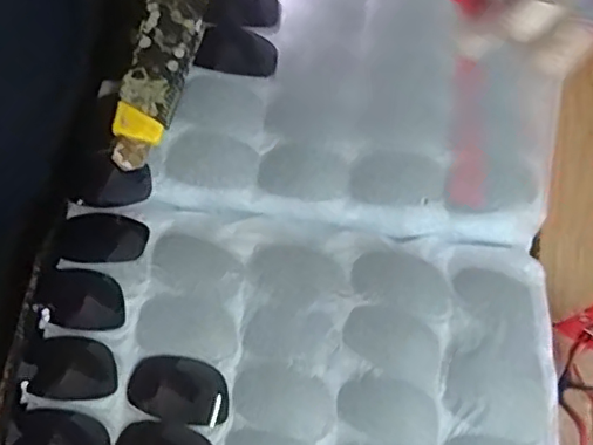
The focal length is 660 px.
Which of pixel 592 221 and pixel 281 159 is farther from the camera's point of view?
pixel 592 221

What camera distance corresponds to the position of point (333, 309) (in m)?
0.37

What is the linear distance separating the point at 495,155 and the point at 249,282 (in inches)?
6.62

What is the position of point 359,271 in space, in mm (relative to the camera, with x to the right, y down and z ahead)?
(36, 27, 377)

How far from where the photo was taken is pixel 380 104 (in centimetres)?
40.9

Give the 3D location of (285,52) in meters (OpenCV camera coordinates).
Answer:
(-0.007, -0.111, 0.416)

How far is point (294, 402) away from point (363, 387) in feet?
0.12

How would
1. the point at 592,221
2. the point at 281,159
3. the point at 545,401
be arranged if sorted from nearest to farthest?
1. the point at 545,401
2. the point at 281,159
3. the point at 592,221

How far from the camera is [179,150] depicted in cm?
40.0

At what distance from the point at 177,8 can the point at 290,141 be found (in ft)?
0.35

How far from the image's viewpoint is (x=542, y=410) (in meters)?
0.36

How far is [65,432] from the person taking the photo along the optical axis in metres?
0.38

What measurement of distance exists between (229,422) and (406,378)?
0.321 ft

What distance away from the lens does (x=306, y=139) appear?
0.40m

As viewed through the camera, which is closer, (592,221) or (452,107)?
(452,107)

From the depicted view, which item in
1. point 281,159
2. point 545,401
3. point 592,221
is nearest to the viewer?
point 545,401

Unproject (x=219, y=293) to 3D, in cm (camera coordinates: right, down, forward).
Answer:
(-4.3, 3.9, 38.0)

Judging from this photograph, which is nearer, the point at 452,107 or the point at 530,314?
the point at 530,314

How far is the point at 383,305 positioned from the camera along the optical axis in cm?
36.7

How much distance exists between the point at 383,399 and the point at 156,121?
20.2cm

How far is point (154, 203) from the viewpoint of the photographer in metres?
0.41

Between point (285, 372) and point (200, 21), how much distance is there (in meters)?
0.21

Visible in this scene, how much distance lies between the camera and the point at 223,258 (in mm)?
384
